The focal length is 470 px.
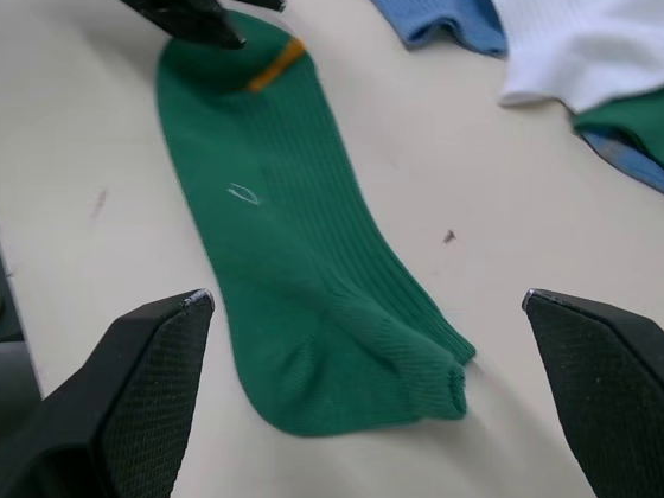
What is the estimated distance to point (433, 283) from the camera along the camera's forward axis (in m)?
0.185

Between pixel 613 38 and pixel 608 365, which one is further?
pixel 613 38

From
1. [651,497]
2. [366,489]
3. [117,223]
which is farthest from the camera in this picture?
[117,223]

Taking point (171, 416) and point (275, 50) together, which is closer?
point (171, 416)

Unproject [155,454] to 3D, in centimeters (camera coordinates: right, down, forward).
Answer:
(-2.7, 3.1, 7.0)

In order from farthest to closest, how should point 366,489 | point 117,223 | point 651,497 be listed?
point 117,223 → point 366,489 → point 651,497

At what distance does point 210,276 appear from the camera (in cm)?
18.6

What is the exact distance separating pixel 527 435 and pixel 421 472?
38 mm

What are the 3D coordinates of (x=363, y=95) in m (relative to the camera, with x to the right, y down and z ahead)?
(0.016, -0.080, 0.243)

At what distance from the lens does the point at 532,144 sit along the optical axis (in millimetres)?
225

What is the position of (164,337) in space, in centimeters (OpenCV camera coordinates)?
(-2.7, 1.4, 7.5)

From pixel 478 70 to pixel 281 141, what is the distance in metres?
0.116

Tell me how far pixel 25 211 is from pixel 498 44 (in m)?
0.252

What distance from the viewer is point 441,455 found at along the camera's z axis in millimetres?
152

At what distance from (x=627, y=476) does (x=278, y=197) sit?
0.164m

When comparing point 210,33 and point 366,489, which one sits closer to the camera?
point 366,489

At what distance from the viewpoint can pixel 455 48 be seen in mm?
262

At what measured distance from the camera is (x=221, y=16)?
201mm

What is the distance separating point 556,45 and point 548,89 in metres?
0.027

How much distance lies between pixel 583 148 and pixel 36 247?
0.251 metres

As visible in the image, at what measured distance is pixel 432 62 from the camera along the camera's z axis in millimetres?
255

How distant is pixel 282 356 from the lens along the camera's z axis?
166 millimetres

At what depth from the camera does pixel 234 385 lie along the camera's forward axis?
6.45 inches
